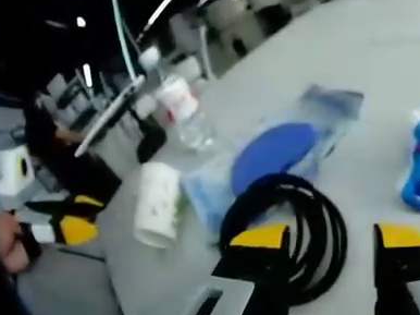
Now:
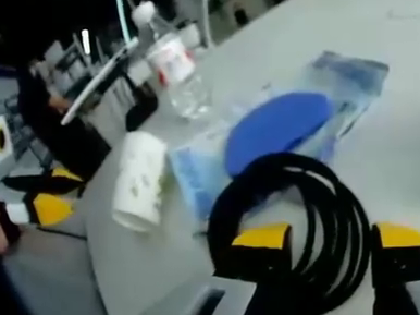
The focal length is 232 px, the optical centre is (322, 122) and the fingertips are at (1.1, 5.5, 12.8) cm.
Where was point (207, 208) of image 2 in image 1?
[217, 223]
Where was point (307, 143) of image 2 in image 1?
[297, 165]
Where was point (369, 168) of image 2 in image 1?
[347, 182]
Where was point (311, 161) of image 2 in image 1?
[301, 180]
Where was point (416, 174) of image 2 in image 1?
[386, 185]
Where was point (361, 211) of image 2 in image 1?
[340, 218]
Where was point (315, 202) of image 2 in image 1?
[303, 212]
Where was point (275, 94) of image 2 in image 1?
[270, 125]
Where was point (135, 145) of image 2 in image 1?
[152, 174]
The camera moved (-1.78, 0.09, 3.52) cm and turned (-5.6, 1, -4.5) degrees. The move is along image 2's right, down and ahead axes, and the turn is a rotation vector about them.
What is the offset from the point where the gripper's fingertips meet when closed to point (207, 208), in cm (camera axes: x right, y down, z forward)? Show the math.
In image 1: (217, 223)
Lens distortion: too large to triangulate
Estimated depth: about 15.7 cm
Right of the camera: about -9.1 cm
Down from the camera: about 6.8 cm
From the fingertips = (right, down, depth) - fingertips = (-9.1, 6.8, 15.7) - (1.1, 5.5, 12.8) = (-10.2, 1.3, 2.9) cm
Is that point where the fingertips would close? no
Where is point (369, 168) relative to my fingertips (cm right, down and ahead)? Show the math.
In image 1: (347, 182)
Lens distortion: small
Without the rotation = (347, 182) rotated by (5.6, -1, 4.5) degrees = (339, 160)
Disparity in x = 339 - 369 = -30 px
Pixels from centre = 339 - 322 = 17 px
Depth = (focal length * move right - pixels from centre * move ahead) / disparity = (232 * (-1.78) - 17 * 3.52) / (-30) = (-412.96 - 59.84) / (-30) = -472.8 / (-30) = 15.8 cm
Right of the camera = (x - centre x) * depth / focal length = (369 - 322) * 15.8 / 232 = 3.2 cm
Down from the camera = (y - centre y) * depth / focal length = (168 - 122) * 15.8 / 232 = 3.1 cm
From the fingertips = (right, down, depth) - fingertips = (3.2, 3.1, 15.8) - (1.1, 5.5, 12.8) = (2.1, -2.4, 3.0) cm
Is that point where the fingertips would close? no
